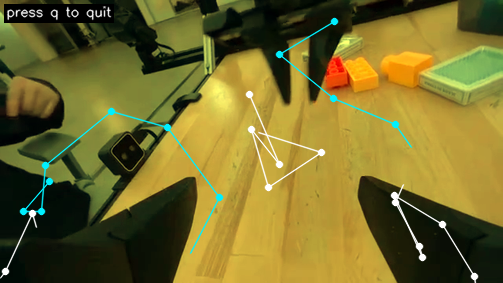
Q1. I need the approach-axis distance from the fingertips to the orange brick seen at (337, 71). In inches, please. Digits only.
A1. 11.4

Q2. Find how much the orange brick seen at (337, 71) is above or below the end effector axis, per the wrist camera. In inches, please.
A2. 0.9 up

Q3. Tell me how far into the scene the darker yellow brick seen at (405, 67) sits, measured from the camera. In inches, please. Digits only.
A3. 12.7

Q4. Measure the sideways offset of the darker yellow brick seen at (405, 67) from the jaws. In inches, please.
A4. 7.2 right

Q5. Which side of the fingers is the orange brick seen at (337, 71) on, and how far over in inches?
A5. 4.4 right

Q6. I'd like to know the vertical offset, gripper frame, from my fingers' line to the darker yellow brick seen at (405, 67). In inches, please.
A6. 1.3 up

